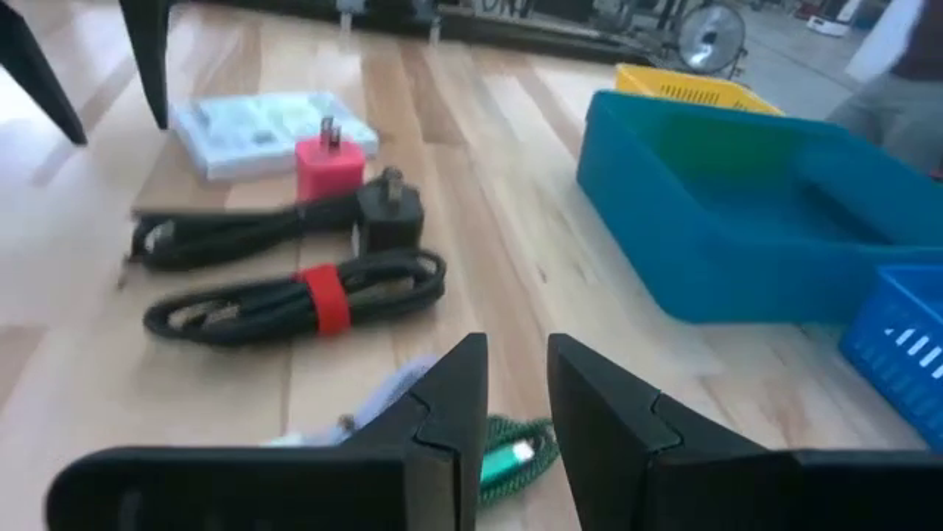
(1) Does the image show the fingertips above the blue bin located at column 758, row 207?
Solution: No
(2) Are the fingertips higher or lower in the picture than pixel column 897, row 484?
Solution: Higher
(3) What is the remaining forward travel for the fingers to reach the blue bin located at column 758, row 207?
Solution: 31.8 cm
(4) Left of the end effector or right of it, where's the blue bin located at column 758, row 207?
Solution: Right
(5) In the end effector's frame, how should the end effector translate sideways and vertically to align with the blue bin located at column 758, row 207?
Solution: 24.0 cm to the right and 4.1 cm down
